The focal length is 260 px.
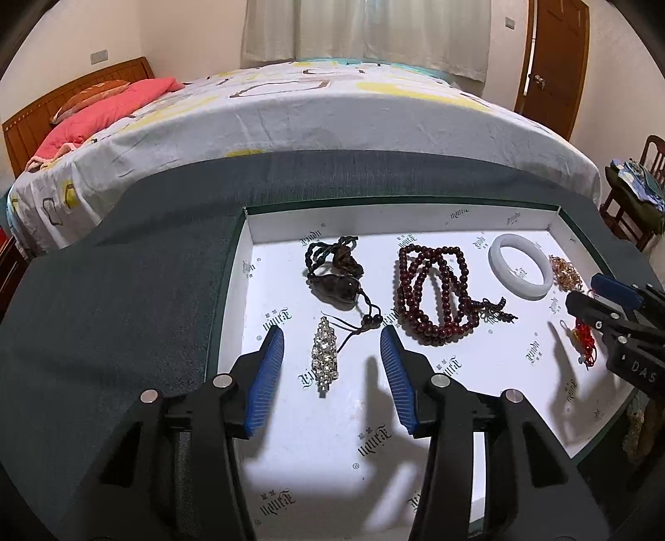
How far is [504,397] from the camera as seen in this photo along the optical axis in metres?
0.063

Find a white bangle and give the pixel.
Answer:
(521,271)

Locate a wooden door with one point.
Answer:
(552,61)

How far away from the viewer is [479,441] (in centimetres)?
9.8

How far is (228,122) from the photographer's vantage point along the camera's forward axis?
0.348 m

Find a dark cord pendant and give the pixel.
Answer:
[338,282]

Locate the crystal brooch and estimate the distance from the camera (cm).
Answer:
(326,358), 13.4 cm

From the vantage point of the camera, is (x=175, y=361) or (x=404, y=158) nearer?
(x=175, y=361)

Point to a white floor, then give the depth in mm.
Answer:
[278, 283], 171 mm

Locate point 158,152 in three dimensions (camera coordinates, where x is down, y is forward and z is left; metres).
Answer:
(-0.218, 0.362, 0.326)

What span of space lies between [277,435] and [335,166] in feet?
0.983

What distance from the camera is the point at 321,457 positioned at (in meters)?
0.099

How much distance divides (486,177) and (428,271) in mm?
253

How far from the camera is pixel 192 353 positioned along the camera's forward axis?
5.29 inches

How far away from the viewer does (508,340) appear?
5.43 inches

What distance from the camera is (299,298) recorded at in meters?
0.163

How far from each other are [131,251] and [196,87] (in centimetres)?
112.3

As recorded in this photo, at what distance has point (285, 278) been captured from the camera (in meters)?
0.174

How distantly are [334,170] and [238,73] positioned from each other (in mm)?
1262

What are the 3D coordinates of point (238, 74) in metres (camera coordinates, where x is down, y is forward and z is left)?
(-1.005, 0.979, 0.488)

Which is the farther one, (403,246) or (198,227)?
(198,227)

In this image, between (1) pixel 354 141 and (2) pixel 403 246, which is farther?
(1) pixel 354 141

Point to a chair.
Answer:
[641, 212]
